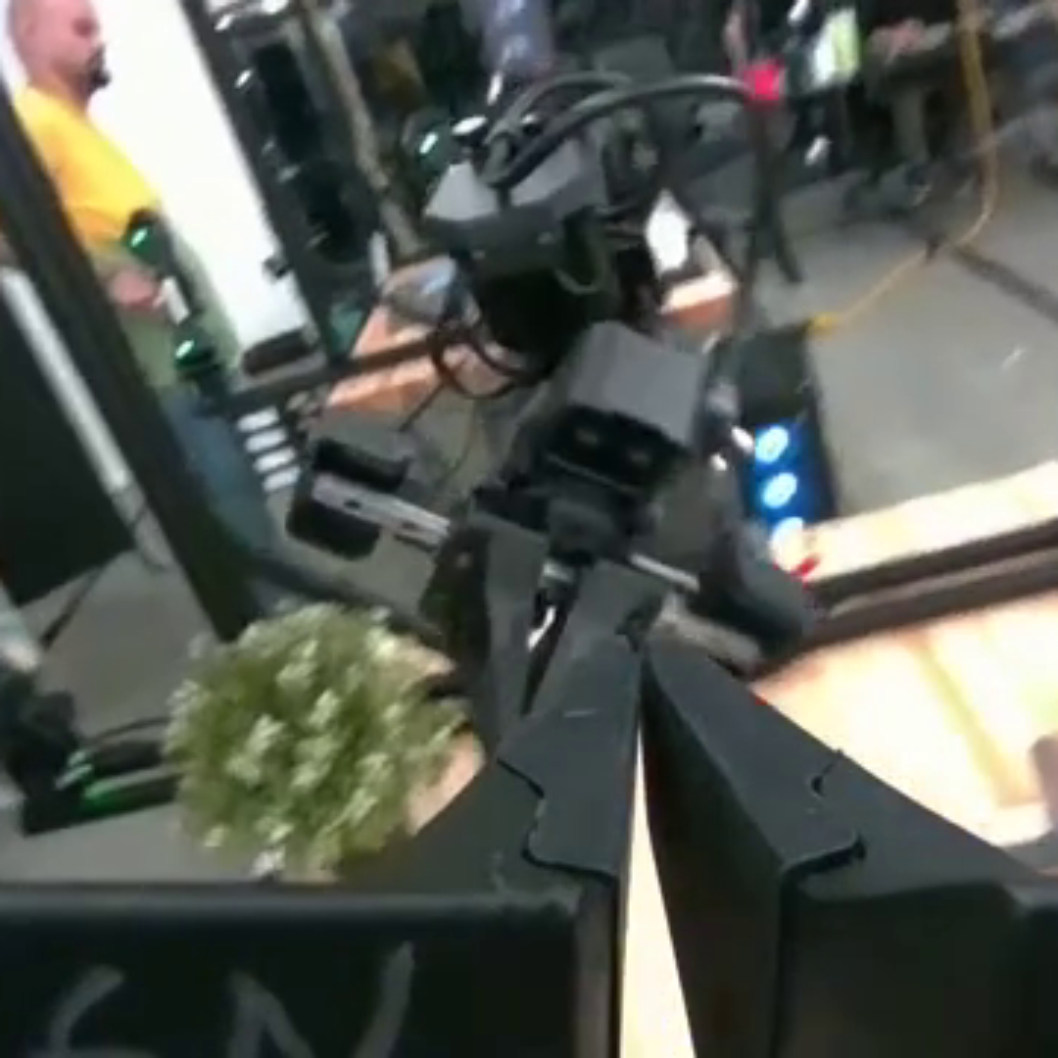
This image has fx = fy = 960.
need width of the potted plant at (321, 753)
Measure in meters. ~0.167m
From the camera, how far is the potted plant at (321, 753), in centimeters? ~57.8cm
